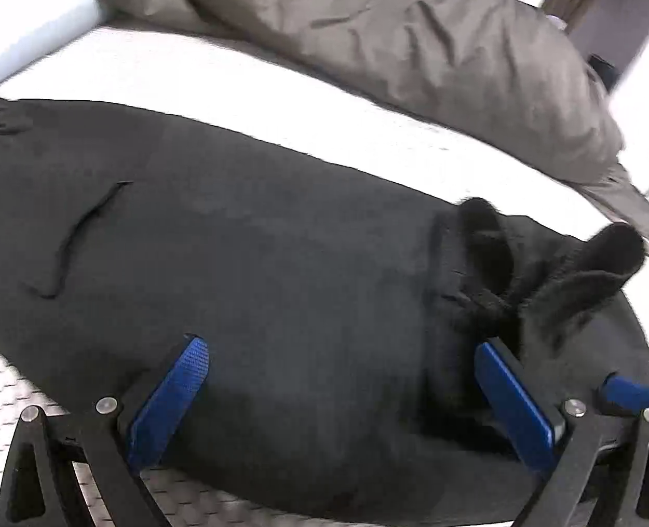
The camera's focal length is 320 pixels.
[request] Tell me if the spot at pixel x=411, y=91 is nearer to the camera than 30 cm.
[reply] No
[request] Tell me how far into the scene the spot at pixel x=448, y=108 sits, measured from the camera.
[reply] 43.2 cm
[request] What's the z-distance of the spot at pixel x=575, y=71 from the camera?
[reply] 38.9 cm
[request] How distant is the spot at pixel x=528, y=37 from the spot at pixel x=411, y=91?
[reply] 25.5 cm
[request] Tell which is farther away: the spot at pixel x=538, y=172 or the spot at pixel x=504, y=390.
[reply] The spot at pixel x=538, y=172
